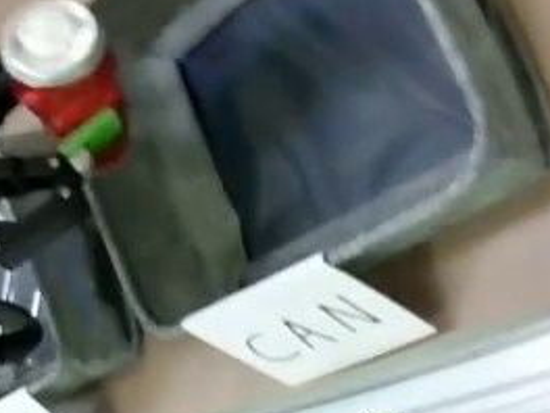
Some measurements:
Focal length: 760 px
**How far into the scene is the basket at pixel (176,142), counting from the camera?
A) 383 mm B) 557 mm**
B) 557 mm

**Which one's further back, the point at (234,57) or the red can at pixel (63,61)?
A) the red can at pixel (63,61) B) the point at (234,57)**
B) the point at (234,57)

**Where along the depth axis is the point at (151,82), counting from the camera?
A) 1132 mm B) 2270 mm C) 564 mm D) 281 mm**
C) 564 mm

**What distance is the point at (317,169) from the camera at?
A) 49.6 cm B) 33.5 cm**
A) 49.6 cm

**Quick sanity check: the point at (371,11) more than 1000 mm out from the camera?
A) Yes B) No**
B) No

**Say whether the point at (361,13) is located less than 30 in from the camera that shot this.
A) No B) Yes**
B) Yes

